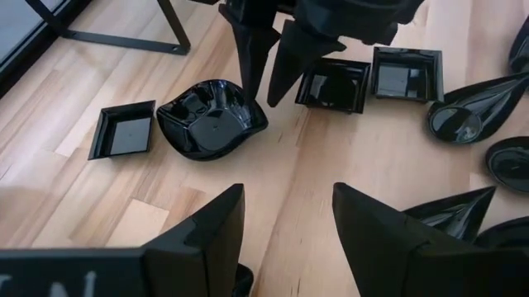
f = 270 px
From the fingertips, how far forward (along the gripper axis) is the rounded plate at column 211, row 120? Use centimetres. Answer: 16
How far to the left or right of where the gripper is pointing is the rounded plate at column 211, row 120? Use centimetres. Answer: left by 7
